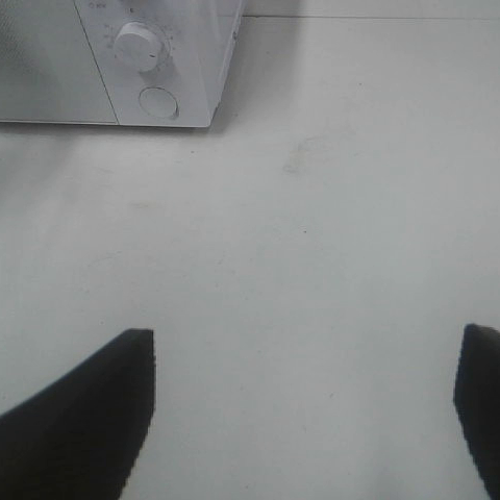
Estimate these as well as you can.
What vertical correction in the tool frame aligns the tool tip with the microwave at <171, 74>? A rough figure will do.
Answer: up by 35 mm
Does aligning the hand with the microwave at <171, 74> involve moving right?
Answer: no
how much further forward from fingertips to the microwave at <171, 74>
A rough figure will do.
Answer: 389 mm
